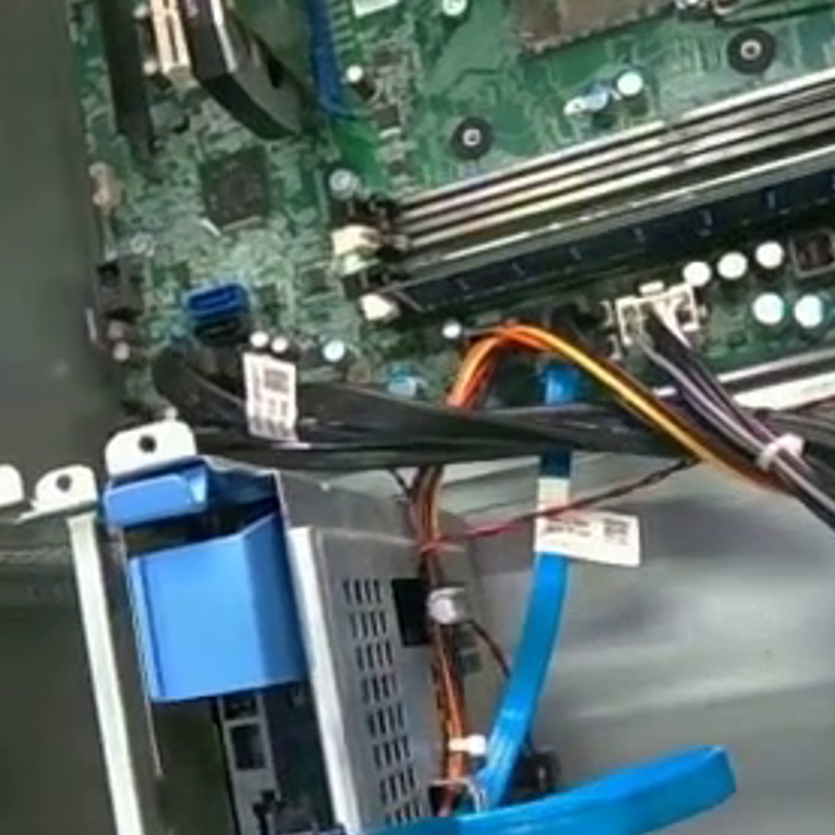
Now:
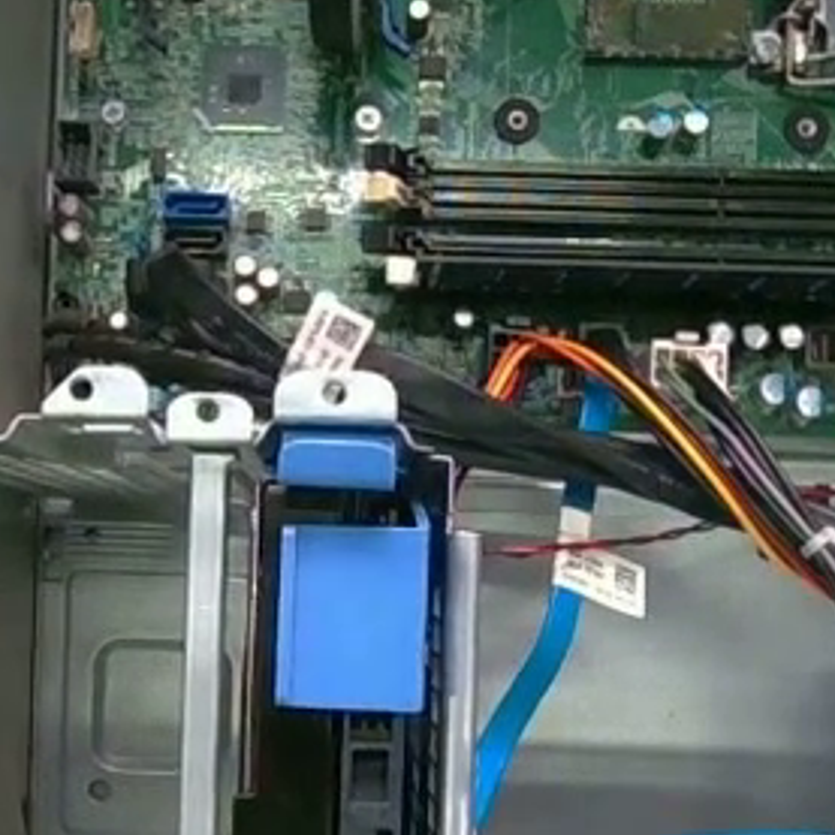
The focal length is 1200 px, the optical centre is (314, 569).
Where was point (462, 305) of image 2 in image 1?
[450, 319]
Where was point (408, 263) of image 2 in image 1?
[377, 298]
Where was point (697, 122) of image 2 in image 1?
[630, 82]
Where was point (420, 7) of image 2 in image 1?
[355, 72]
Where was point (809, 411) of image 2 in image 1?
[811, 321]
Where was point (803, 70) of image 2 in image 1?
out of view
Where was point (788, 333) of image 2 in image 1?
[765, 251]
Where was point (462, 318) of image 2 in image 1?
[450, 330]
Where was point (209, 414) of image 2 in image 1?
[65, 485]
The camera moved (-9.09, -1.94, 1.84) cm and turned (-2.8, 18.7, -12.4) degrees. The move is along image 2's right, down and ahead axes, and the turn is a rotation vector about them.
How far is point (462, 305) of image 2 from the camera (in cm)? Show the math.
In image 1: (450, 319)
Lens distortion: small
With the camera's turn undone = (450, 319) rotated by (2.8, -18.7, 12.4) degrees = (115, 247)
Disparity in x = 115 − 462 = -347 px
Pixels from centre = 115 − 314 = -199 px
Depth = (focal length × move right − pixels from centre × move ahead) ÷ disparity = (1200 × (-9.09) − (-199) × 1.84) ÷ (-347) = (-10908 − (-366.16)) ÷ (-347) = -10541.84 ÷ (-347) = 30.4 cm
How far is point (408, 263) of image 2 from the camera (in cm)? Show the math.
In image 1: (377, 298)
Lens distortion: small
With the camera's turn undone = (377, 298) rotated by (2.8, -18.7, 12.4) degrees = (46, 204)
Disparity in x = 46 − 408 = -362 px
Pixels from centre = 46 − 314 = -268 px
Depth = (focal length × move right − pixels from centre × move ahead) ÷ disparity = (1200 × (-9.09) − (-268) × 1.84) ÷ (-362) = (-10908 − (-493.12)) ÷ (-362) = -10414.88 ÷ (-362) = 28.8 cm
